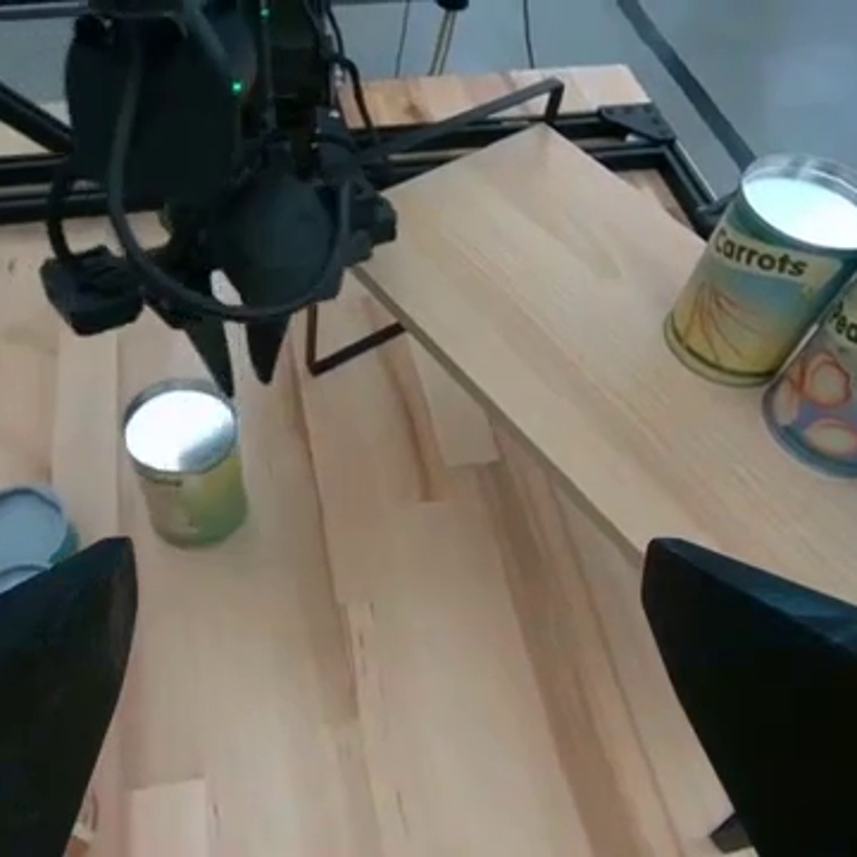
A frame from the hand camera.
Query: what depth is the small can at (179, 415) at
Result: The distance from the camera to the small can at (179, 415) is 0.456 metres.
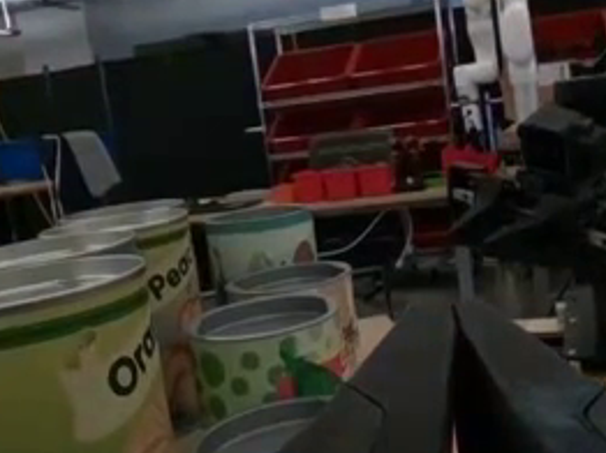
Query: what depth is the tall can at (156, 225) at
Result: The distance from the camera to the tall can at (156, 225) is 0.316 metres.
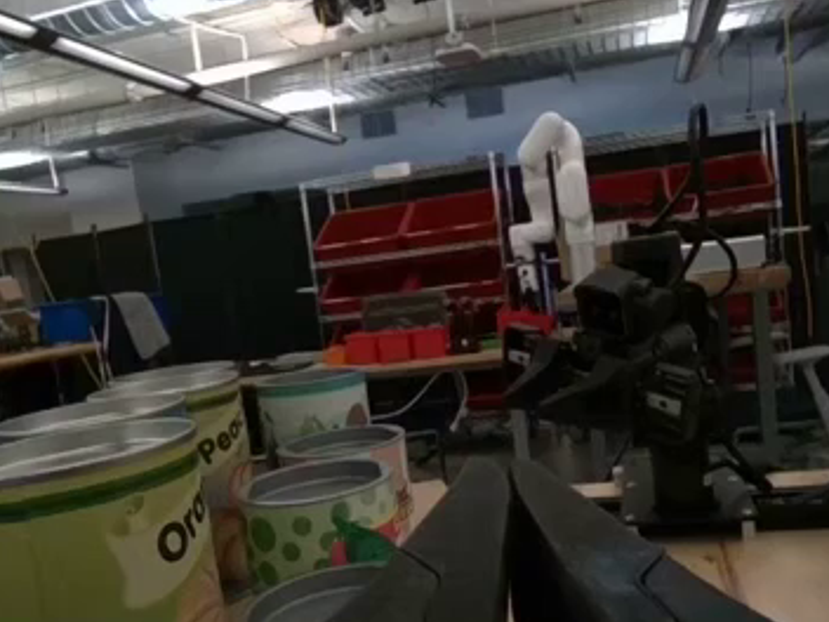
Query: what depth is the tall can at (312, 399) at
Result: The distance from the camera to the tall can at (312, 399) is 0.407 metres.
